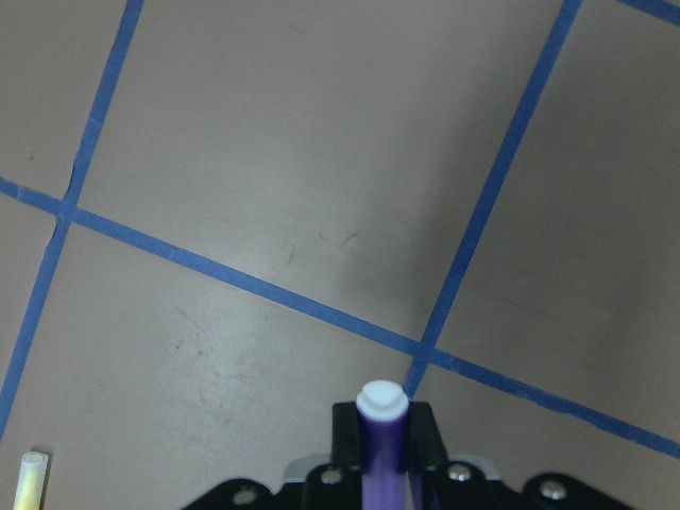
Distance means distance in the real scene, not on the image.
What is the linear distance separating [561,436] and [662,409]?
0.065 m

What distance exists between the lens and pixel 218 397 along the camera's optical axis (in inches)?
12.64

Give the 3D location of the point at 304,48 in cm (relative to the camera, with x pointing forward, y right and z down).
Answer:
(29.5, -2.3, -12.5)

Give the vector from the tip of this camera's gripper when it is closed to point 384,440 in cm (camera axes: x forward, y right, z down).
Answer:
(-2.5, -0.1, -0.7)

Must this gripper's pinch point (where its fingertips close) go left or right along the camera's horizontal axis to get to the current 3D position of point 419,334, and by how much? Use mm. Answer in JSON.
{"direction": "right", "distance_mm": 36}

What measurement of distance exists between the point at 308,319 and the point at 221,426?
93mm

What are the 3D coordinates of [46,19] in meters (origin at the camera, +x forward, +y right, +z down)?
(0.298, -0.180, -0.144)

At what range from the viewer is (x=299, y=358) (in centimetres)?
31.6

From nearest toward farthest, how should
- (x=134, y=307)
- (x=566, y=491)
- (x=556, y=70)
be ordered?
(x=566, y=491) → (x=556, y=70) → (x=134, y=307)

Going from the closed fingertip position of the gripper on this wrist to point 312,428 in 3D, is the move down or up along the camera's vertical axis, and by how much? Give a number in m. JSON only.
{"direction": "down", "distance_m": 0.055}

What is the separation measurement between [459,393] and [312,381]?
9.4 cm

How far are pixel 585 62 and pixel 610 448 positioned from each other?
242 mm

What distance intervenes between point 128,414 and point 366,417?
0.241 meters

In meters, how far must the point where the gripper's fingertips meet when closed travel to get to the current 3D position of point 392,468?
0.037

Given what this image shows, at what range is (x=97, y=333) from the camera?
0.319 metres

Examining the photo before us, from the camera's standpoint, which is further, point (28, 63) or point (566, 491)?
point (28, 63)

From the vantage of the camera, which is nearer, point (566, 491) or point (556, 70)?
point (566, 491)

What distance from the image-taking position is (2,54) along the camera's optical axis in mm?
301

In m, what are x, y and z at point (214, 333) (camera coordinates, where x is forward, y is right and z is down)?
(0.316, -0.083, 0.049)

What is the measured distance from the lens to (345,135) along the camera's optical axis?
30.0 centimetres

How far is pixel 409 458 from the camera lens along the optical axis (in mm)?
123

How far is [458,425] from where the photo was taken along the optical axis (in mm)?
318

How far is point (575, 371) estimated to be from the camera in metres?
0.311

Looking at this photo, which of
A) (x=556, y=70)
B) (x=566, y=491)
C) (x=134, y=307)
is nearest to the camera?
(x=566, y=491)

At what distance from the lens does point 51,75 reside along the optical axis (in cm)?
30.2

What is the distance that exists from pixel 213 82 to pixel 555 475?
276 millimetres
